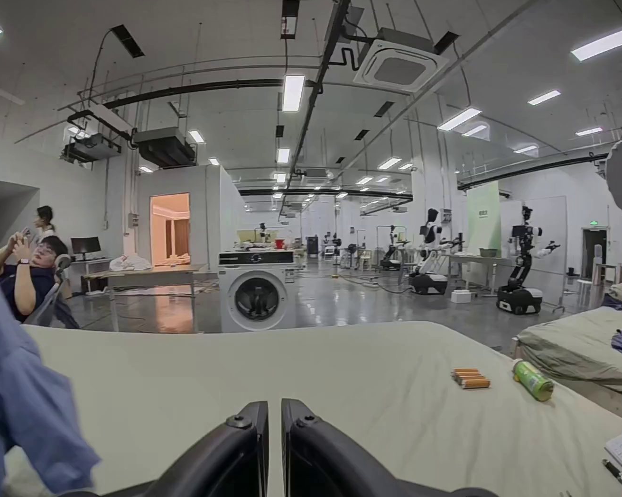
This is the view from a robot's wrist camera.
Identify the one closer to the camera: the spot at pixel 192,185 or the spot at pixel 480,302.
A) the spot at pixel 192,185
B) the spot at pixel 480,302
B) the spot at pixel 480,302
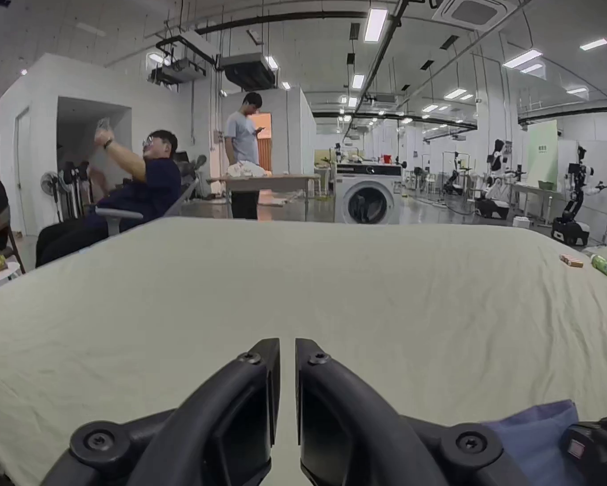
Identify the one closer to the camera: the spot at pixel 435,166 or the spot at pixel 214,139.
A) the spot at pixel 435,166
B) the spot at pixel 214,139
B) the spot at pixel 214,139
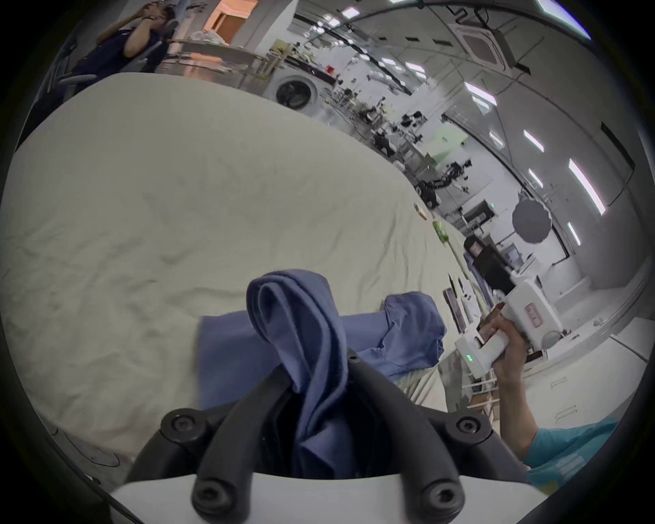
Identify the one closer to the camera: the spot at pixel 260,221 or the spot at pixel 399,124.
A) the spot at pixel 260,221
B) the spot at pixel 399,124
A) the spot at pixel 260,221
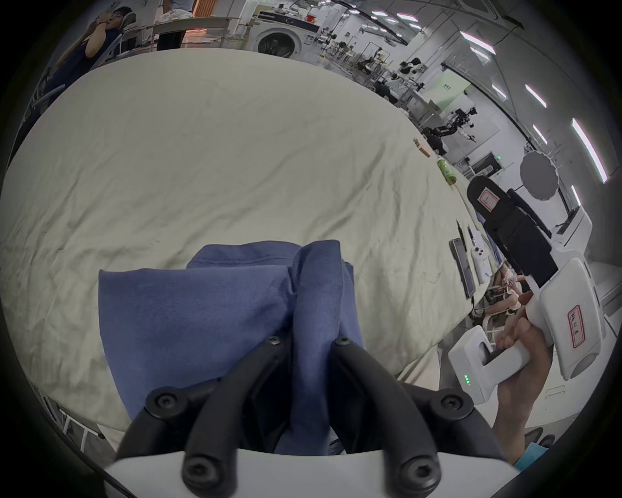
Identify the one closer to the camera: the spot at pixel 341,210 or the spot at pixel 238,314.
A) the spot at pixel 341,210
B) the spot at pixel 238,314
B) the spot at pixel 238,314
